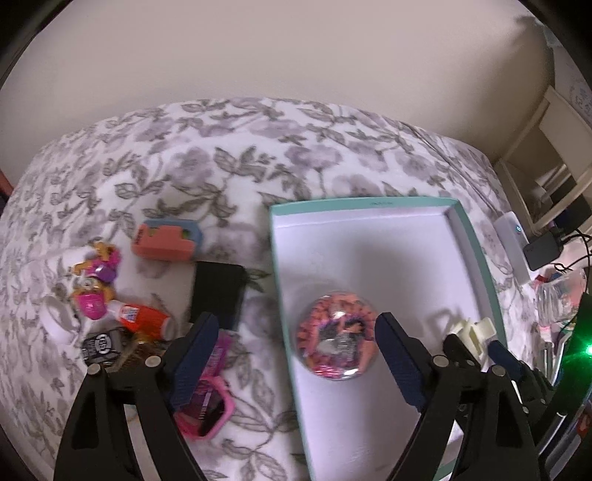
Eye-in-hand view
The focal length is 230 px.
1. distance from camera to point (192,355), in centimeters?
7.9 cm.
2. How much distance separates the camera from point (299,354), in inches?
6.2 in.
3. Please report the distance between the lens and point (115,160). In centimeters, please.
25.6 cm.
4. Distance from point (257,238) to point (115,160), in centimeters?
28.8 cm.
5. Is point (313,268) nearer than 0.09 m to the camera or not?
No.
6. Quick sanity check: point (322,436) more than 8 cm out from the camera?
Yes.
